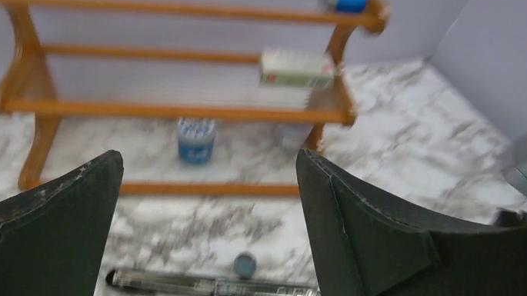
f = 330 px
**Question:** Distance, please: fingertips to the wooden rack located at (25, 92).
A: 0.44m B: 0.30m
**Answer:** A

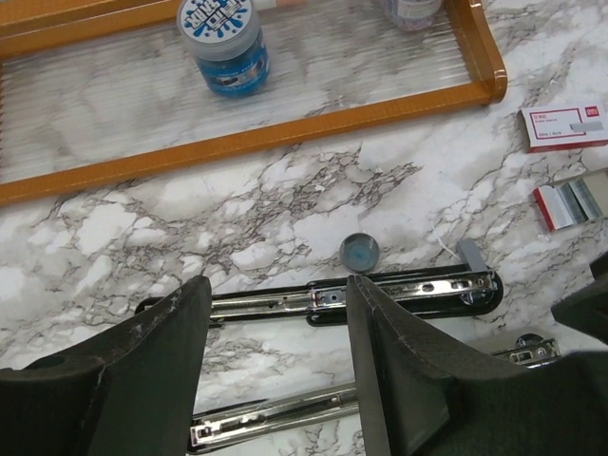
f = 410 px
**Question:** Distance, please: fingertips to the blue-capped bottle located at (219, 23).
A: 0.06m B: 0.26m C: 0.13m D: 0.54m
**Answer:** B

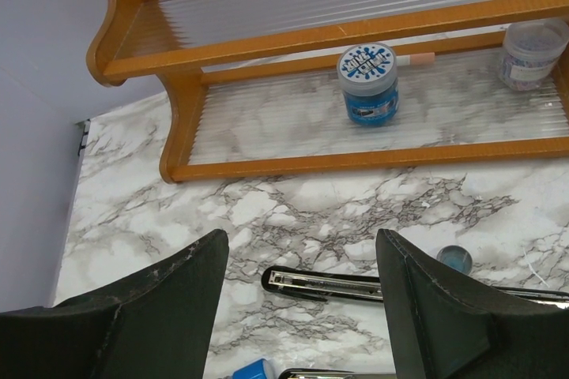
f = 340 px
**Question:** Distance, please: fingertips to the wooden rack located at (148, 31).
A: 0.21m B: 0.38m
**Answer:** B

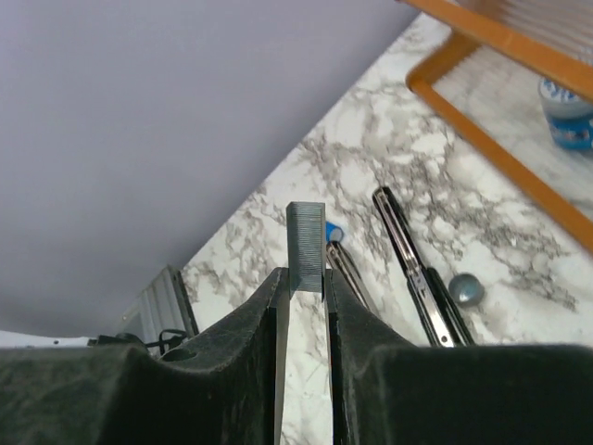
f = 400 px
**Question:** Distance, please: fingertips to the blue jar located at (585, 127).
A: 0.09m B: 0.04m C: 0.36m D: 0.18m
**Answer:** C

